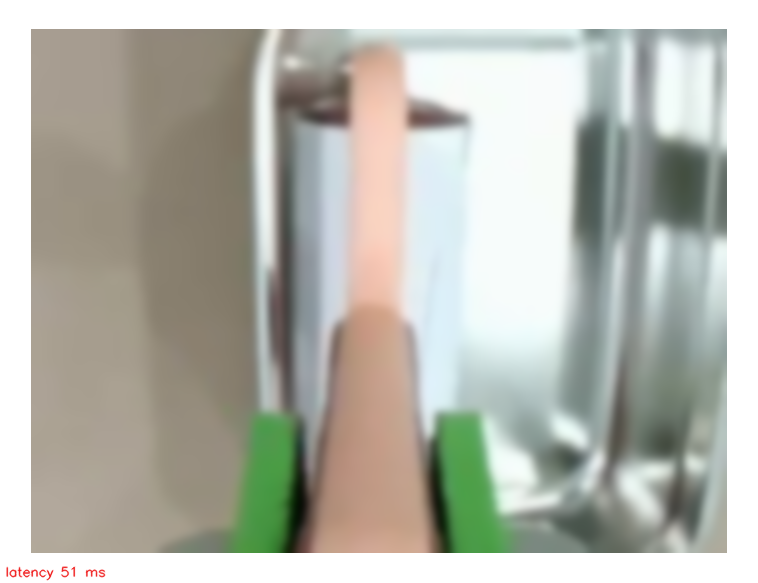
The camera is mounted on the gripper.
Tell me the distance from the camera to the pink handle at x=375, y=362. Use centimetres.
15.5 cm
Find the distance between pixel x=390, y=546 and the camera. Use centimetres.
11.4 cm
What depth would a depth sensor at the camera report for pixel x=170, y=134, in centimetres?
25.4 cm
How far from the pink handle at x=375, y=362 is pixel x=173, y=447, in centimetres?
14.5 cm
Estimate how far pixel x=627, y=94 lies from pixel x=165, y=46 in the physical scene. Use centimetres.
13.1 cm
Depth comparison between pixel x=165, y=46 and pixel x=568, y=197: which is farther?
pixel x=568, y=197
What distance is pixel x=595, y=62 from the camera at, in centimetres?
27.1 cm
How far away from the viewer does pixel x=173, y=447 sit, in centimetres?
28.2 cm
